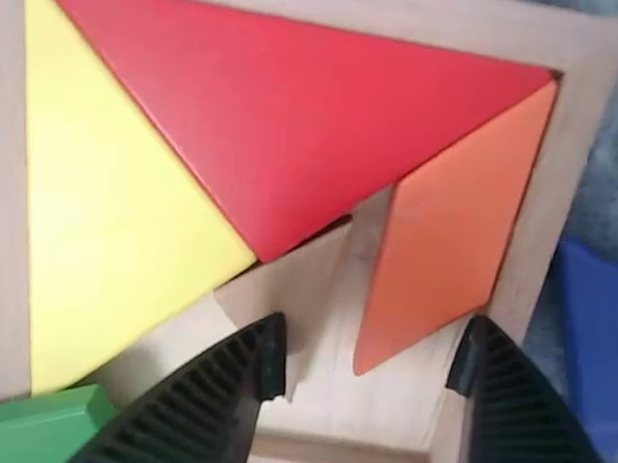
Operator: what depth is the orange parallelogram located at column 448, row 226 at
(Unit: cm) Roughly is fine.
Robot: 12 cm from the camera.
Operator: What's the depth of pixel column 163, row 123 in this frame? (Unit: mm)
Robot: Estimated at 112 mm.
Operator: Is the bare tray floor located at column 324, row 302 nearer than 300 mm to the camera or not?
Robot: yes
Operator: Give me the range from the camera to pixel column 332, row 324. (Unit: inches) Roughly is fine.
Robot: About 5 in from the camera.
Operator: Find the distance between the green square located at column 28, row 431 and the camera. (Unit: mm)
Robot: The green square located at column 28, row 431 sits about 128 mm away.
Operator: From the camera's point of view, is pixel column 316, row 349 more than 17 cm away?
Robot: no
